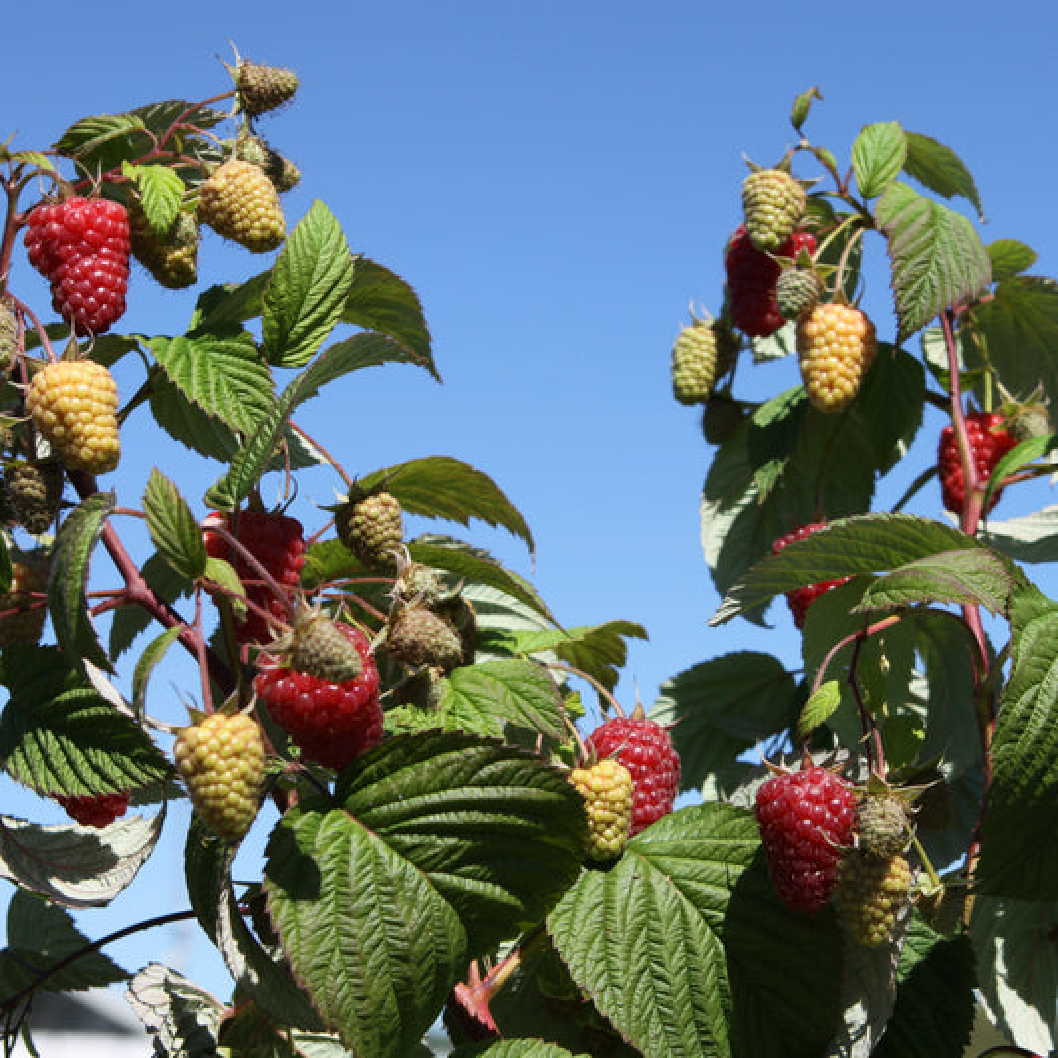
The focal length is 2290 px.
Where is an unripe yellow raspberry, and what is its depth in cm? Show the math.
Location: (76, 413)
Endpoints: (56, 362), (102, 473)
Span in the image = sqrt((102 - 56)**2 + (473 - 362)**2) = 120 px
Real span ~ 2.1 cm
Distance from the camera = focal length * real span / span in the image = 2290 * 2.1 / 120 = 40.1 cm
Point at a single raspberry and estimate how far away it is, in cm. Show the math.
Location: (804, 832)
Endpoints: (802, 910), (806, 769)
Span in the image = sqrt((806 - 802)**2 + (910 - 769)**2) = 141 px
Real span ~ 2.5 cm
Distance from the camera = focal length * real span / span in the image = 2290 * 2.5 / 141 = 40.6 cm
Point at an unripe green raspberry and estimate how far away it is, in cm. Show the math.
Location: (223, 771)
Endpoints: (215, 713), (231, 840)
Span in the image = sqrt((231 - 215)**2 + (840 - 713)**2) = 128 px
Real span ~ 2.0 cm
Distance from the camera = focal length * real span / span in the image = 2290 * 2.0 / 128 = 35.8 cm
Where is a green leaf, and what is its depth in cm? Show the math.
Location: (842, 556)
Endpoints: (713, 616), (971, 536)
Span in the image = sqrt((971 - 713)**2 + (616 - 536)**2) = 270 px
Real span ~ 5.5 cm
Distance from the camera = focal length * real span / span in the image = 2290 * 5.5 / 270 = 46.6 cm
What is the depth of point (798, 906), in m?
0.413
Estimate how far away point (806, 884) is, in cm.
40.9
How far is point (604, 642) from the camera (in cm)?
50.9
